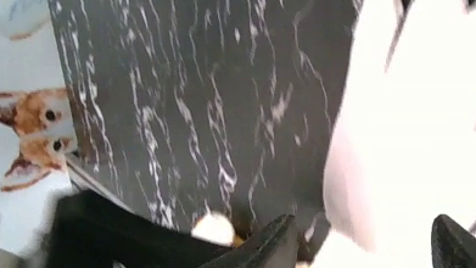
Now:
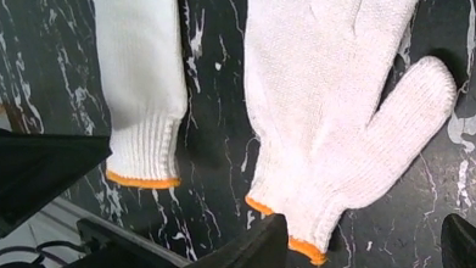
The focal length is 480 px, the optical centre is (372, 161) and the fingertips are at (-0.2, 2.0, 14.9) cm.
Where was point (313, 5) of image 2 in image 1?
[416, 127]
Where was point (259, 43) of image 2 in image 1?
[349, 142]
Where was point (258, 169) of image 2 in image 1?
[325, 250]
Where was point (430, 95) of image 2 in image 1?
out of view
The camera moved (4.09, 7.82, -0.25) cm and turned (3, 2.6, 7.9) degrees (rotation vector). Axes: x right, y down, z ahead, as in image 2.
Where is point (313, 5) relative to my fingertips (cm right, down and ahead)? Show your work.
Match in image 1: (416, 127)
Lens distortion: small
Without the rotation = (416, 127) rotated by (-3, -2.6, -7.9) degrees = (391, 148)
Parallax in y = 148 - 5 = 143 px
Pixels from centre = 148 - 161 = -13 px
Depth = (focal length * move down - pixels from centre * move ahead) / parallax = (480 * 7.82 - (-13) * (-0.25)) / 143 = (3753.6 - 3.25) / 143 = 3750.35 / 143 = 26.2 cm
Right of the camera = (x - centre x) * depth / focal length = (313 - 372) * 26.2 / 480 = -3.2 cm
Down from the camera = (y - centre y) * depth / focal length = (5 - 161) * 26.2 / 480 = -8.5 cm
From the fingertips = (right, down, depth) - fingertips = (-3.2, -8.5, 26.2) - (-0.2, 2.0, 14.9) = (-3.0, -10.5, 11.3) cm
Between the fingers? no
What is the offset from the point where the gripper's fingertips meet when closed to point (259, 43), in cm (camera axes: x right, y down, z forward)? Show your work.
Match in image 1: (349, 142)
Lens distortion: small
Without the rotation = (349, 142) rotated by (-3, -2.6, -7.9) degrees = (327, 172)
Parallax in y = 172 - 43 = 129 px
Pixels from centre = 172 - 161 = 11 px
Depth = (focal length * move down - pixels from centre * move ahead) / parallax = (480 * 7.82 - 11 * (-0.25)) / 129 = (3753.6 - (-2.75)) / 129 = 3756.35 / 129 = 29.1 cm
Right of the camera = (x - centre x) * depth / focal length = (259 - 372) * 29.1 / 480 = -6.9 cm
Down from the camera = (y - centre y) * depth / focal length = (43 - 161) * 29.1 / 480 = -7.2 cm
From the fingertips = (right, down, depth) - fingertips = (-6.9, -7.2, 29.1) - (-0.2, 2.0, 14.9) = (-6.7, -9.2, 14.2) cm
Between the fingers? no
